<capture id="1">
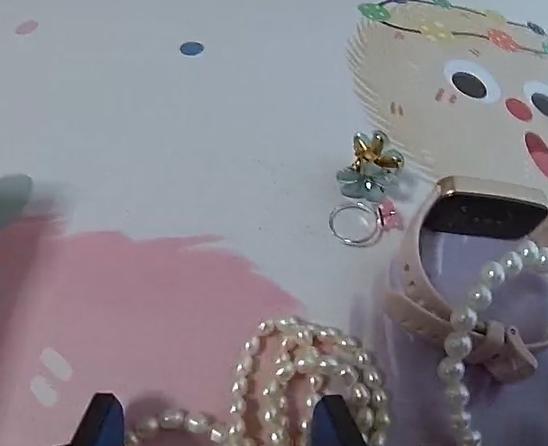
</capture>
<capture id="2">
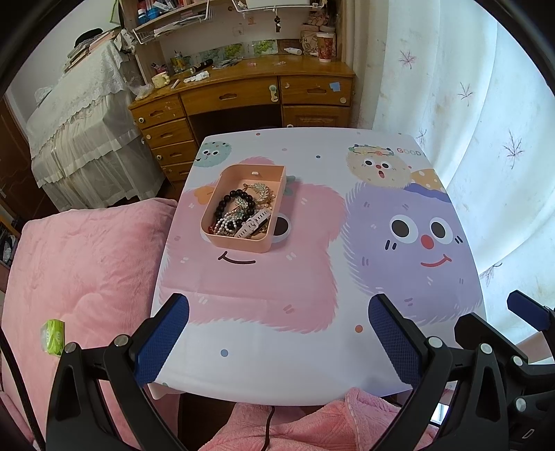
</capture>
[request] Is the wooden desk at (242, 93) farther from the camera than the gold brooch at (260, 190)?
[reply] yes
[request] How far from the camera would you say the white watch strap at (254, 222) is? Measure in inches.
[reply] 13.4
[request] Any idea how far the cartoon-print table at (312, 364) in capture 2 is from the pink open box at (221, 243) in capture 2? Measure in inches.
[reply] 10.1
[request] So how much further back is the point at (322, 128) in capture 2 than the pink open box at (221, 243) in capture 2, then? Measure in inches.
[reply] 7.6
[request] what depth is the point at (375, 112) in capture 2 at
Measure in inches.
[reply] 23.9
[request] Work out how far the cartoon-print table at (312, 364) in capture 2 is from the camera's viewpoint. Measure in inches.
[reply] 10.8
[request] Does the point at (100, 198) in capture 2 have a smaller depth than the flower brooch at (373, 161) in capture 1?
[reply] no
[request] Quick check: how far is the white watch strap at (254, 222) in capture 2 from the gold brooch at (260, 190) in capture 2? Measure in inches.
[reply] 4.7
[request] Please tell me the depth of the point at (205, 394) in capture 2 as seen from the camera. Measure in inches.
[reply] 10.2
